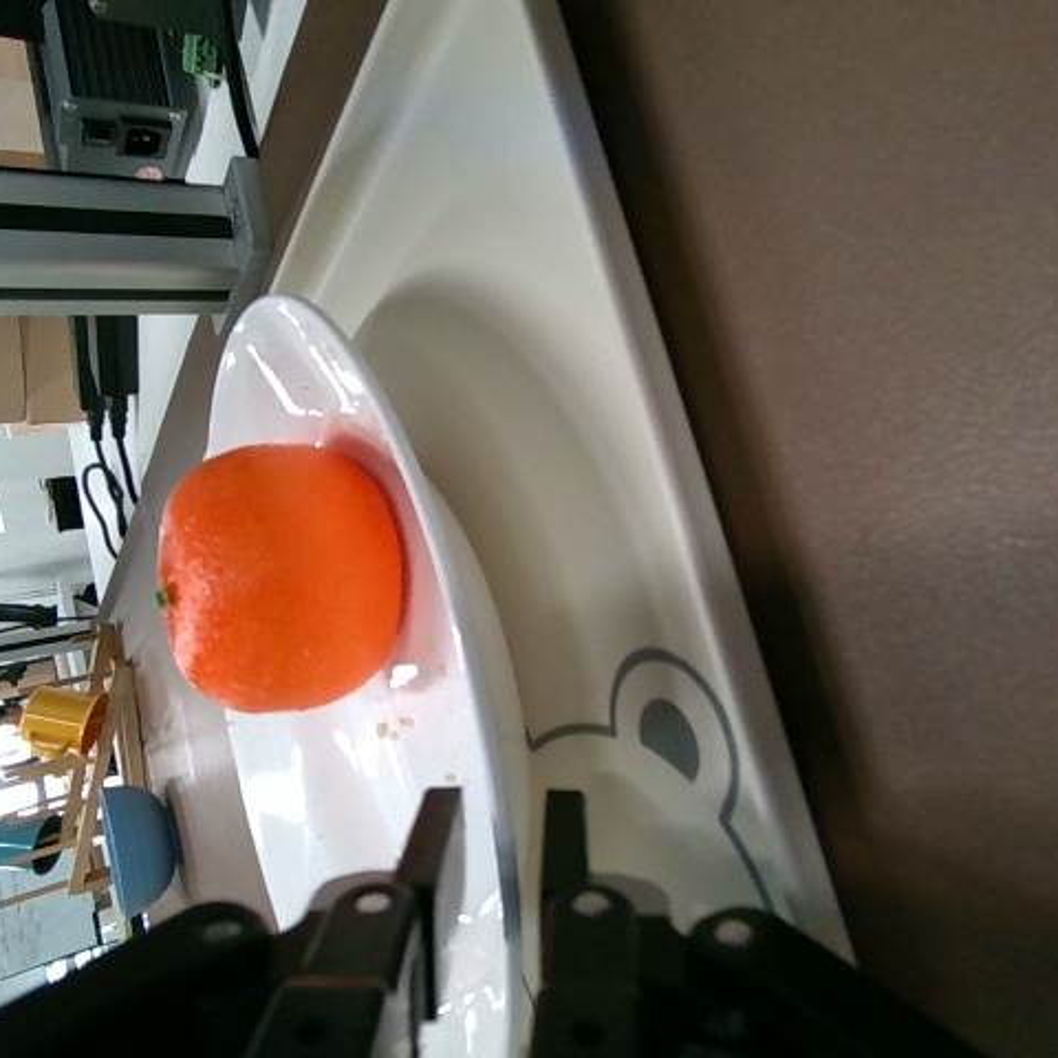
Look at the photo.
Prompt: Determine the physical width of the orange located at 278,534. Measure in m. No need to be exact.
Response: approx. 0.06 metres

